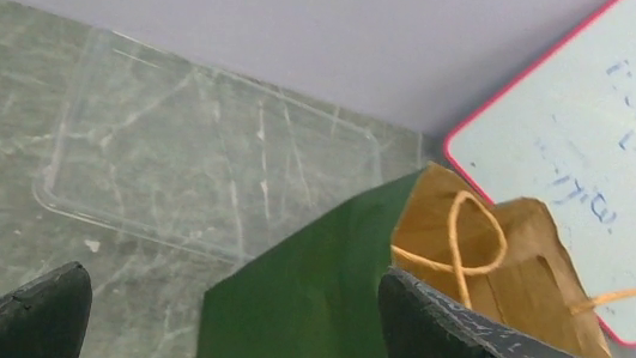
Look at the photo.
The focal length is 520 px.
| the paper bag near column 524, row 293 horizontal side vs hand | right |
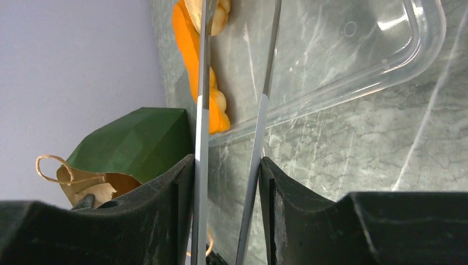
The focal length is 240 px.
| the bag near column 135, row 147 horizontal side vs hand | left |
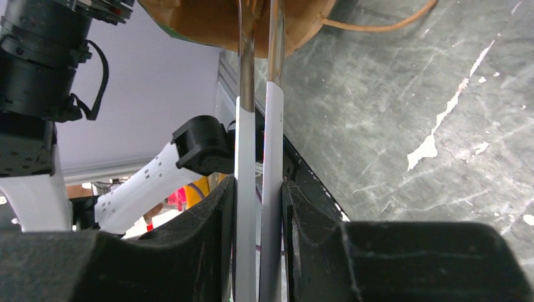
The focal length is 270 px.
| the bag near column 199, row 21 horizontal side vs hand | left |
